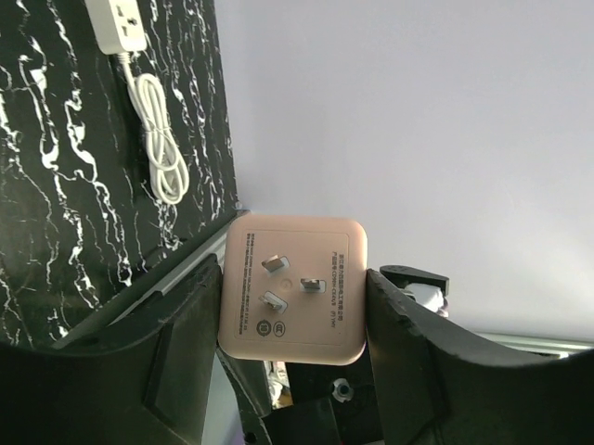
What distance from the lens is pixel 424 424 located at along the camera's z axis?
0.073 meters

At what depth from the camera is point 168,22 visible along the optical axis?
21.30 inches

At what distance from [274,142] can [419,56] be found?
0.335 metres

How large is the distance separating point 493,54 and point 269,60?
421mm

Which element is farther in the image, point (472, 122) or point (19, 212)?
point (472, 122)

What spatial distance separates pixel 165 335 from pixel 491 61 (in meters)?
0.758

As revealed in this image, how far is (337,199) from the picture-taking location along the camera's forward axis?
0.819 metres

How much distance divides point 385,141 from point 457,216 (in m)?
0.223

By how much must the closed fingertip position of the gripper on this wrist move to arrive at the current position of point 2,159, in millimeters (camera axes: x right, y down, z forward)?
(-256, -77, 163)

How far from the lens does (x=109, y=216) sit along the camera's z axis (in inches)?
17.20

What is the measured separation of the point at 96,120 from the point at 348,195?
52.7 cm

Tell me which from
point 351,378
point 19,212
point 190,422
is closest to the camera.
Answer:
point 190,422

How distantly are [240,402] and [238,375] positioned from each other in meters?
0.026

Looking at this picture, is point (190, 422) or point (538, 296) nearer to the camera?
point (190, 422)

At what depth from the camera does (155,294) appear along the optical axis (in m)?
0.530

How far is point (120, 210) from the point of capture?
1.490 feet

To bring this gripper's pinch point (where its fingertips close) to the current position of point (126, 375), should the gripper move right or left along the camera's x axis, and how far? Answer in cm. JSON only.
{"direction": "left", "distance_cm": 2.6}

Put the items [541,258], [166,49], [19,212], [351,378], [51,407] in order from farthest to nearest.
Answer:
[541,258], [166,49], [19,212], [351,378], [51,407]

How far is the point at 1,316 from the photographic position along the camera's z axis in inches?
12.43

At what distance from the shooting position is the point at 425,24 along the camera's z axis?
653mm

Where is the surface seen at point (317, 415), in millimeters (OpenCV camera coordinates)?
(13, 128, 243)

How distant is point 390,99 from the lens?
28.11 inches

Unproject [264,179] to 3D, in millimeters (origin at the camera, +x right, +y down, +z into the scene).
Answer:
(-77, -108, 840)

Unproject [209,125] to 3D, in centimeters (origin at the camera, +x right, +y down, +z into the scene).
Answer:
(-16.7, -18.8, 67.6)

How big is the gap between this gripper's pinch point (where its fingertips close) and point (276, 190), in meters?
0.707

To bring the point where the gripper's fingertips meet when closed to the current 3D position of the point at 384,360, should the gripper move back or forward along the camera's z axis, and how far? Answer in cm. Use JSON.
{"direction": "back", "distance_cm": 4.5}

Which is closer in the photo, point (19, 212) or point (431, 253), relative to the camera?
point (19, 212)
